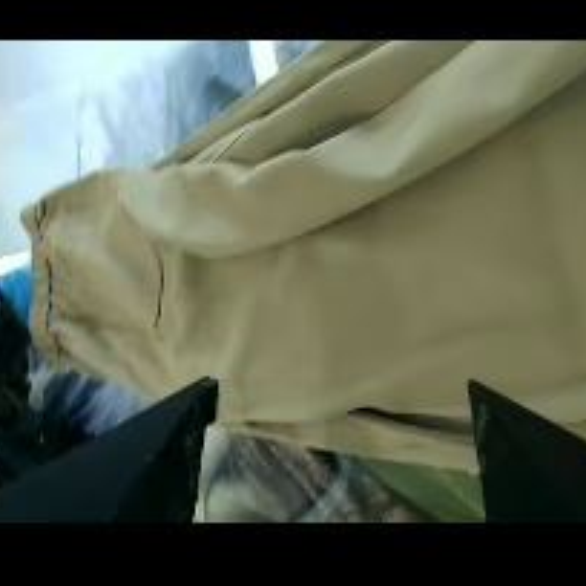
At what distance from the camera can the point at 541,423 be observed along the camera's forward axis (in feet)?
0.449

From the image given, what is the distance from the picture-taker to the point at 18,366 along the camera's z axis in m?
0.981

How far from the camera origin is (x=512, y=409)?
145 millimetres

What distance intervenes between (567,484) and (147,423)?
0.262ft

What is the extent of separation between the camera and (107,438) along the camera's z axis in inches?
4.99

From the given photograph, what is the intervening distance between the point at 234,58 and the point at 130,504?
429 millimetres

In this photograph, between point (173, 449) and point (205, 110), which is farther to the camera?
point (205, 110)

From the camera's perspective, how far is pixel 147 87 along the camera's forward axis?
56.7 centimetres

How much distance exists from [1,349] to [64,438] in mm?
163

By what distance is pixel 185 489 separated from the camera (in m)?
0.146

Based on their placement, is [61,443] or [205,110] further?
[61,443]

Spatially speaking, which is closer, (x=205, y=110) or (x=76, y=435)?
(x=205, y=110)

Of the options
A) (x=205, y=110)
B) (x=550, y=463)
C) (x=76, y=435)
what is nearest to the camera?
(x=550, y=463)

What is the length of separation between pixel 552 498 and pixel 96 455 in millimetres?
82

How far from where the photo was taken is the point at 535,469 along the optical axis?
124 mm

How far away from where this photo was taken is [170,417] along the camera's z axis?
13.8cm

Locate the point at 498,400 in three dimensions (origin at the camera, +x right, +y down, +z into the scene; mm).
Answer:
(46, 24, 151)

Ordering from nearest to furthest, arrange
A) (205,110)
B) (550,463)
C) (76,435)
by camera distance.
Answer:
(550,463) → (205,110) → (76,435)

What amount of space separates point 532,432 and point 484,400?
0.068 ft

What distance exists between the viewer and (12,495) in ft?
0.336

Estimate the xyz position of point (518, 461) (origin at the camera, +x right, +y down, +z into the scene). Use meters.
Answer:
(0.045, 0.034, 0.132)

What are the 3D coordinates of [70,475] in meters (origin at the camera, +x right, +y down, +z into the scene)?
(-0.038, 0.031, 0.110)
